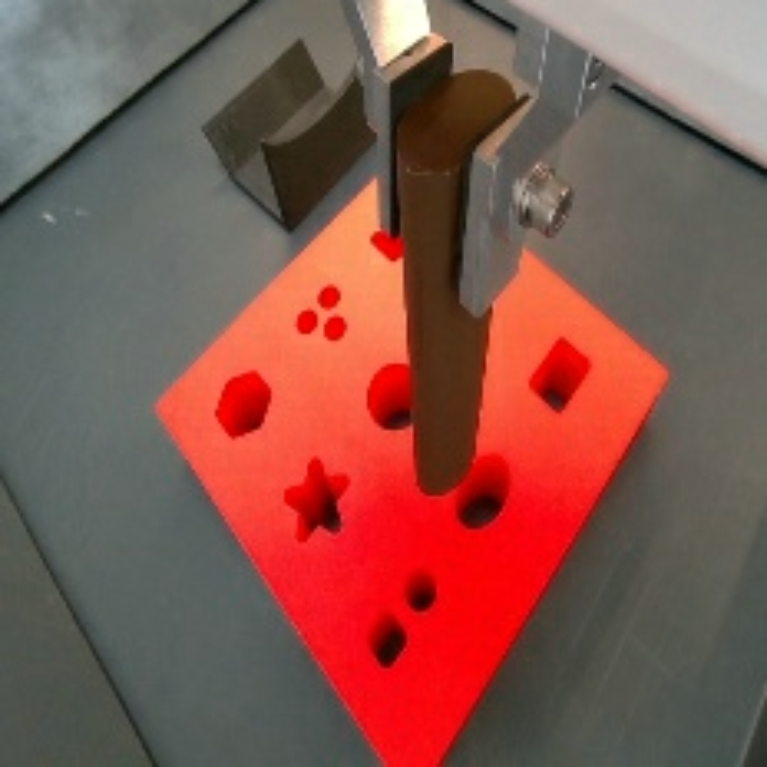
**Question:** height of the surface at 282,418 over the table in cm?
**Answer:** 4.9 cm

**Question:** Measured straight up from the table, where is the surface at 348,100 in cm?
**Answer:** 4.9 cm

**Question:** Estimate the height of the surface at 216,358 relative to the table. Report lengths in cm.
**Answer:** 5.0 cm

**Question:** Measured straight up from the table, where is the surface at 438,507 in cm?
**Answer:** 4.9 cm

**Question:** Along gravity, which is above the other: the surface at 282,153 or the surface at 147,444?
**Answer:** The surface at 282,153

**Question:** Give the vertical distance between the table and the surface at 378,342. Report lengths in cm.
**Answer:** 4.9 cm

